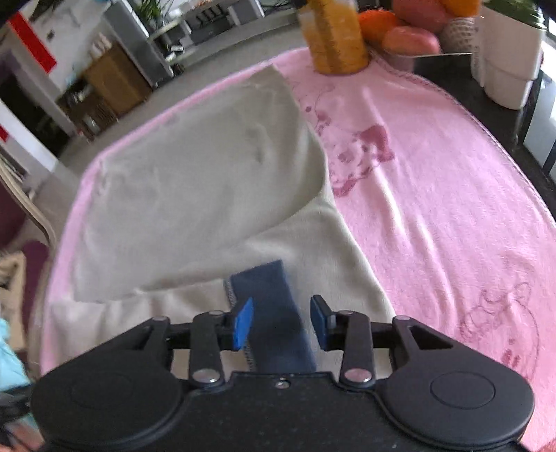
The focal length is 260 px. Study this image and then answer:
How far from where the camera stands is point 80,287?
0.285 m

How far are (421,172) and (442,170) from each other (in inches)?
0.83

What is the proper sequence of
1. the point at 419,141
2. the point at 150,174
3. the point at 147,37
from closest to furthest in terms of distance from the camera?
the point at 419,141 < the point at 150,174 < the point at 147,37

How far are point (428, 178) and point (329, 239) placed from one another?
107mm

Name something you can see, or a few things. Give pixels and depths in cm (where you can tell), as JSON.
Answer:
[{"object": "cream garment", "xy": [195, 173], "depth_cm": 30.5}, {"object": "orange juice bottle", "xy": [335, 38], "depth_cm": 26.4}, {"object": "pink blanket", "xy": [434, 181], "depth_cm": 19.4}, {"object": "dark blue cuff", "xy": [274, 313], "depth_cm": 16.8}, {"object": "white pot", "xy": [511, 62]}]

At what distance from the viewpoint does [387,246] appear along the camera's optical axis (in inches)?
7.21

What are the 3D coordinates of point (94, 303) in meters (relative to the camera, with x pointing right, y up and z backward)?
(-0.229, -0.078, -0.249)

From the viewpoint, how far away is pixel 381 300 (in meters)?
0.161

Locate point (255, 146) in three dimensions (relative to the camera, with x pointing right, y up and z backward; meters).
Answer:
(-0.032, 0.109, -0.290)

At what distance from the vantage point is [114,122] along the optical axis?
181.8cm

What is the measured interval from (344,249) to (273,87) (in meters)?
0.296

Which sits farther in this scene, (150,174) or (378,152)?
(150,174)

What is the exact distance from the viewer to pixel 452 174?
19.1 centimetres

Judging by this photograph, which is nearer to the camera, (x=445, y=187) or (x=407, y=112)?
(x=445, y=187)

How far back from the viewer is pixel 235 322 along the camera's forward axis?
0.095 metres

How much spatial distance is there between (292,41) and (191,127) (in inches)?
62.76

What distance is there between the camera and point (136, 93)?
5.441ft

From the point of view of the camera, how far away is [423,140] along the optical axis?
8.57 inches
